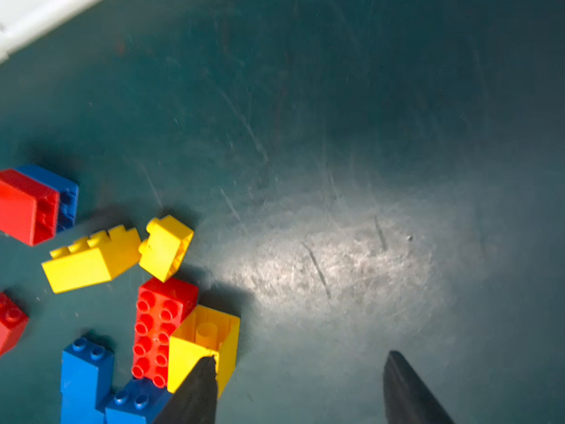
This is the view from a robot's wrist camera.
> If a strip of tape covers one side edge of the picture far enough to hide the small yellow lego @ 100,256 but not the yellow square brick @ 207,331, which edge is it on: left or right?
left
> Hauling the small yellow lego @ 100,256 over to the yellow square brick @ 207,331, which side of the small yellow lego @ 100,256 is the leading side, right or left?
right
